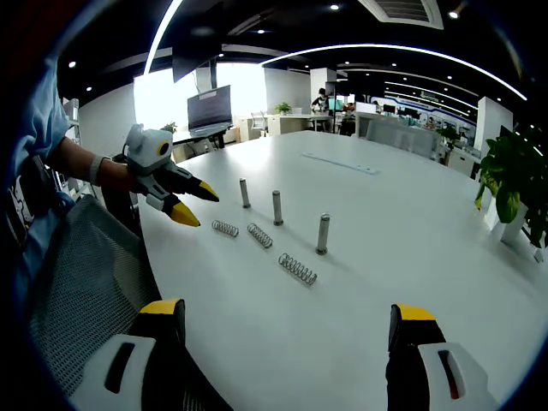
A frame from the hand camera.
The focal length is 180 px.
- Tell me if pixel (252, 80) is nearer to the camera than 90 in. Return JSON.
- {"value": false}
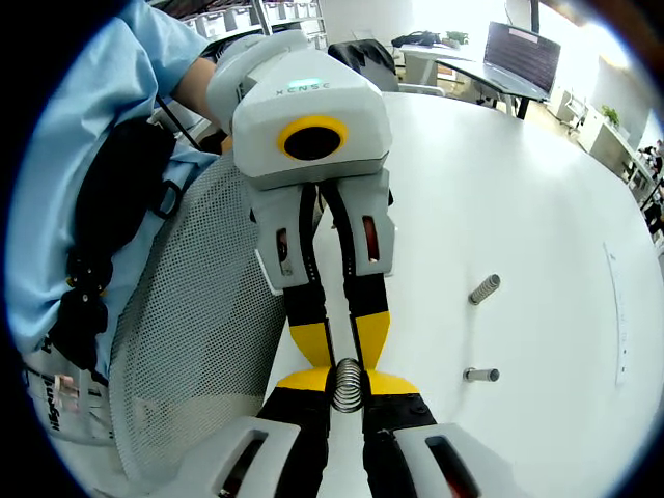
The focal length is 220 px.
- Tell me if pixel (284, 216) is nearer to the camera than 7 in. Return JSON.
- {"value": true}
